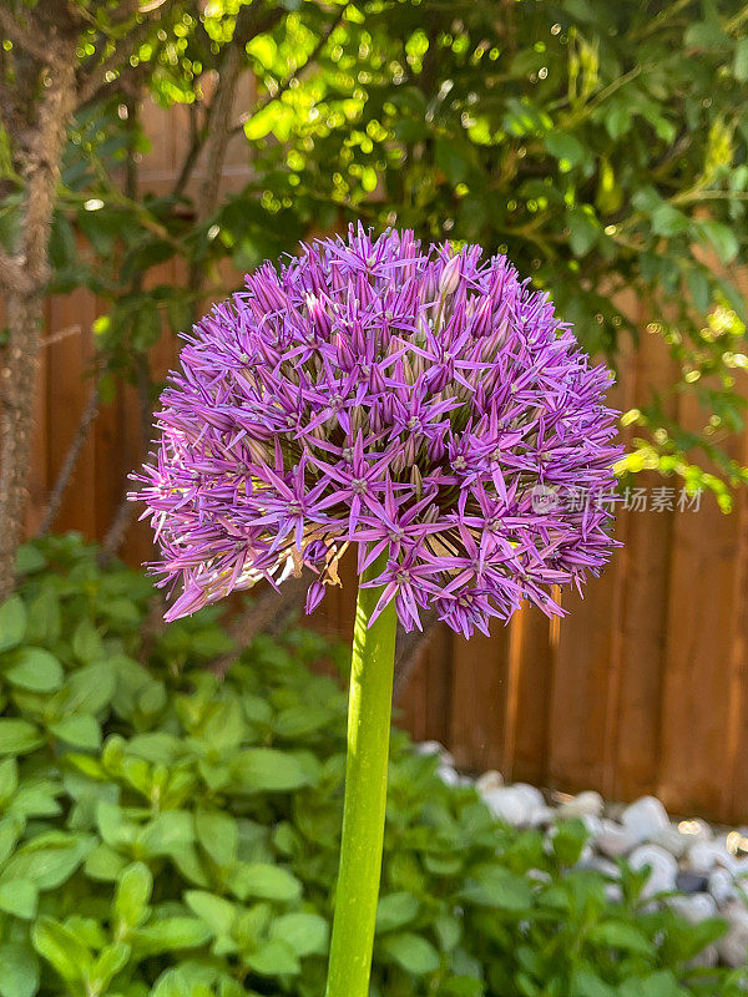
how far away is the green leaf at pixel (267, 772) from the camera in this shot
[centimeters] 50.7 cm
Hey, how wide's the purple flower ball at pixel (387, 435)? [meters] 0.115 m
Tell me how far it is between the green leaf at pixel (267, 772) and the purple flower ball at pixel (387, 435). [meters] 0.219 m
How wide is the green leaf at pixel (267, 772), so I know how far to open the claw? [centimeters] 1.7 cm
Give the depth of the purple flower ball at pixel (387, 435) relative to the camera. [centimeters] 32.9 cm
